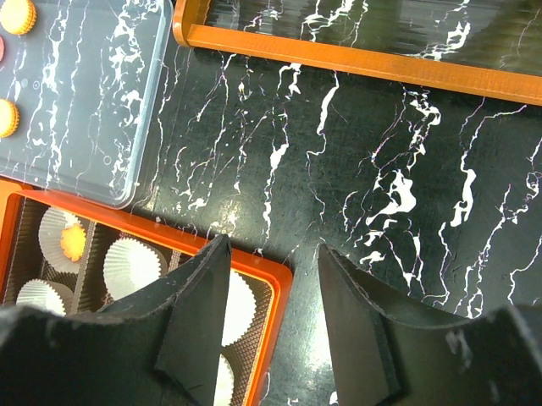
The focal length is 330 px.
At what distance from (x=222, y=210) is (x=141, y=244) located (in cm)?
9.0

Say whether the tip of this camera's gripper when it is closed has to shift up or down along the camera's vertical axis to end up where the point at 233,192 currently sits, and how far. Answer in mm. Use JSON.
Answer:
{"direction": "up", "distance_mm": 34}

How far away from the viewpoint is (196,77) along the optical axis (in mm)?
363

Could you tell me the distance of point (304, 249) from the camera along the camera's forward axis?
0.33 meters

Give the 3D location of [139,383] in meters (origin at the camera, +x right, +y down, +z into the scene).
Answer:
(-0.025, 0.033, 0.060)

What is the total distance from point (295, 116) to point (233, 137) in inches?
2.72

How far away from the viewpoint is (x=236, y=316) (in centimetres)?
31.5

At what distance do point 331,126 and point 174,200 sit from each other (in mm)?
188

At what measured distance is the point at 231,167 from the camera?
35.2 cm

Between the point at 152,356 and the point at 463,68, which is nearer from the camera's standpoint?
the point at 152,356

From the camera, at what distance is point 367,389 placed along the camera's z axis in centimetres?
6.8

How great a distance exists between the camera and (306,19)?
0.33m

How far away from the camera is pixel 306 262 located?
0.33 metres

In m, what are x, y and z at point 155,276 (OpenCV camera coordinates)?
(-0.121, 0.071, 0.337)

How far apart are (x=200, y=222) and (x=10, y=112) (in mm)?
296

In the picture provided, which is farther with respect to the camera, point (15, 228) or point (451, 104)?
point (15, 228)

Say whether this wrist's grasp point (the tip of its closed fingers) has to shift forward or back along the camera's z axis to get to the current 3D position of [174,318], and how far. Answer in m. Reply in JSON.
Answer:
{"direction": "back", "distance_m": 0.075}

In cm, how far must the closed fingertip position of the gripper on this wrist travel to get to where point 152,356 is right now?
9.1

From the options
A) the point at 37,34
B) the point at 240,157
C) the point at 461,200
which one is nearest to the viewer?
the point at 461,200

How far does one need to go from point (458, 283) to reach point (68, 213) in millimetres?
423

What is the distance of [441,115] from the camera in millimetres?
297

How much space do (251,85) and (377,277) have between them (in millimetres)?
230

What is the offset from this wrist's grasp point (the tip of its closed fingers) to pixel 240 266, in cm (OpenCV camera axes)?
(-2.8, 3.4, 14.6)

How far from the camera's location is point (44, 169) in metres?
0.42

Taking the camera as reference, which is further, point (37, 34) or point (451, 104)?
point (37, 34)

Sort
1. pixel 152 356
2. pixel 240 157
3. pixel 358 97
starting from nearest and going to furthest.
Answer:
pixel 152 356, pixel 358 97, pixel 240 157

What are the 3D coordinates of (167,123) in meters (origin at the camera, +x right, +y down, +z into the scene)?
(-0.121, -0.093, 0.373)
